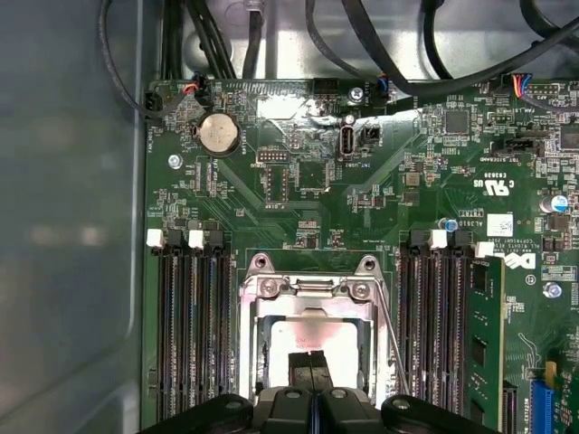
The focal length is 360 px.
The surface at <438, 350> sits 0.18 m from the camera.
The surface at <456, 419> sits 0.09 m from the camera.
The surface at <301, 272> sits 0.18 m from the camera.
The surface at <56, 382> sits 0.13 m from the camera.
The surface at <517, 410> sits 0.18 m from the camera.
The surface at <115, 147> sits 0.17 m from the camera.
